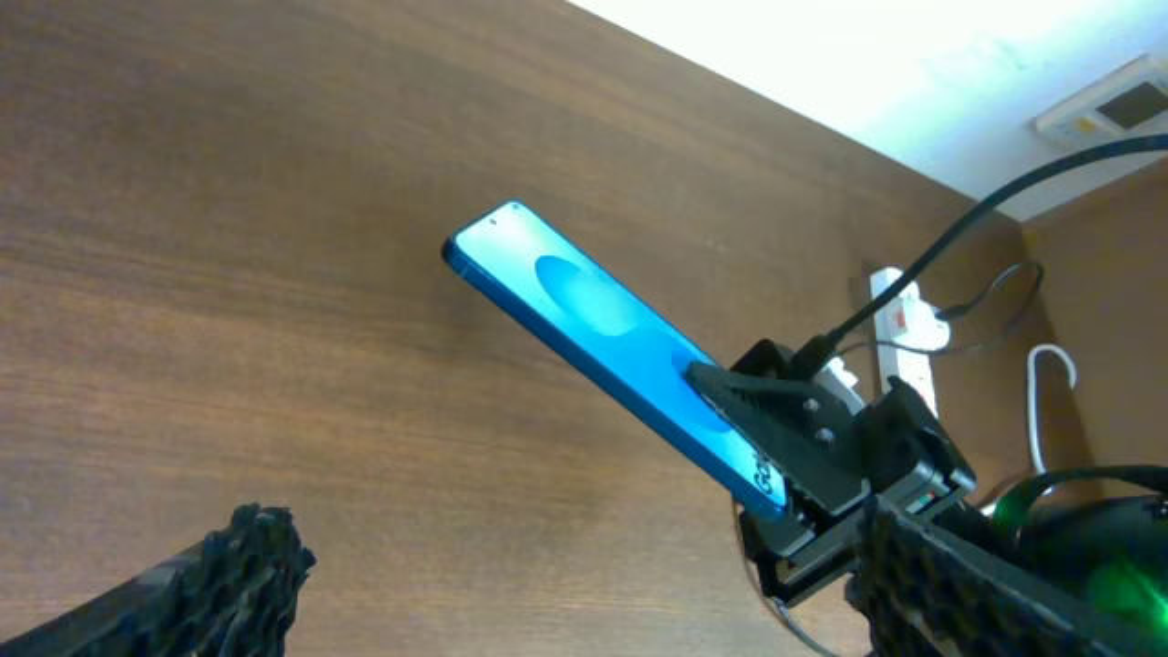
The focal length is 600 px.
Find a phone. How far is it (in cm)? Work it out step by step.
Pixel: (508, 252)
Opposite edges: (472, 224), (773, 466)
Span in the image = sqrt((773 - 472)^2 + (466 - 224)^2) = 386 px
True span ≈ 15.4 cm
Distance = focal length * true span / span in the image = 600 * 15.4 / 386 = 23.9 cm
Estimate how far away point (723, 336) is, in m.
0.570
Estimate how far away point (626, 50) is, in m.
0.646
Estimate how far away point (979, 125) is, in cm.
77.5
